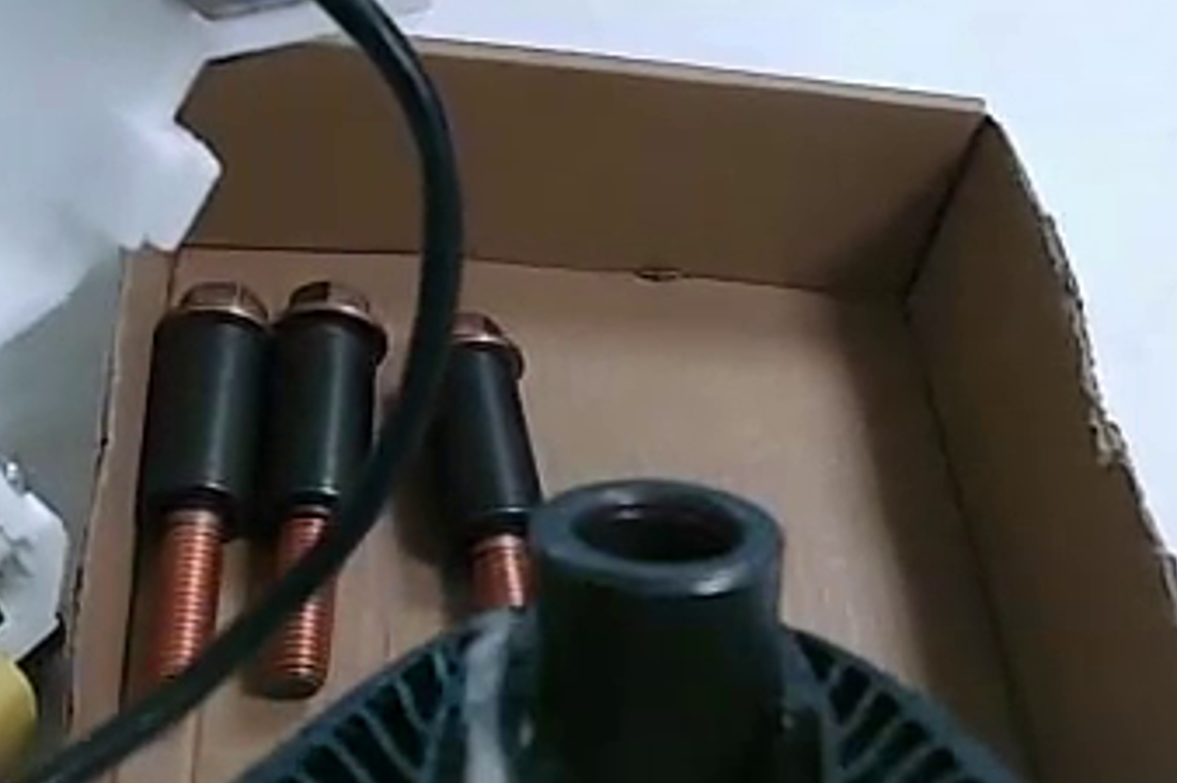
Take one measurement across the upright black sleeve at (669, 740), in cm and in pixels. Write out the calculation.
True span ≈ 2.1 cm
Endpoints: (518, 738), (779, 743)
Apparent span = √((779 − 518)² + (743 − 738)²) = 261 px
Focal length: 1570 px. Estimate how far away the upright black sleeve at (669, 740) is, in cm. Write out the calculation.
Depth = focal length × true span ÷ apparent span = 1570 × 2.1 ÷ 261 = 12.6 cm
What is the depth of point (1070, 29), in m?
0.43
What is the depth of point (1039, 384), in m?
0.29
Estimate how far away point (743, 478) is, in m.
0.30
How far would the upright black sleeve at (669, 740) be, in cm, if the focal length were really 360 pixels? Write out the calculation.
Depth = focal length × true span ÷ apparent span = 360 × 2.1 ÷ 261 = 2.9 cm
